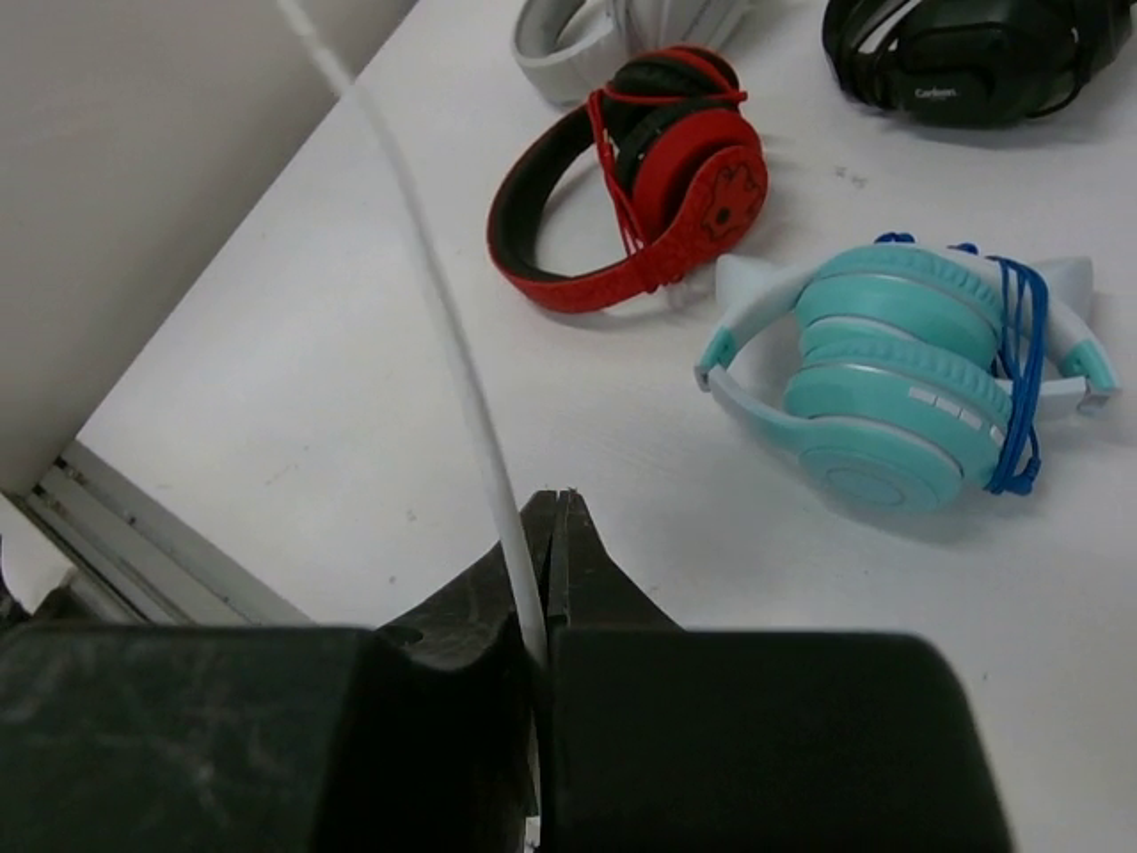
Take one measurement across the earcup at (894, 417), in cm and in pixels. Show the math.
True size ≈ 6.9 cm
Edges: (877, 503), (910, 341)
Size in pixels = √((910 - 877)² + (503 - 341)²) = 165 px
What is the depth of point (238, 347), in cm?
58.1
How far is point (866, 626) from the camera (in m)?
0.30
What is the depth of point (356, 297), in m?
0.55
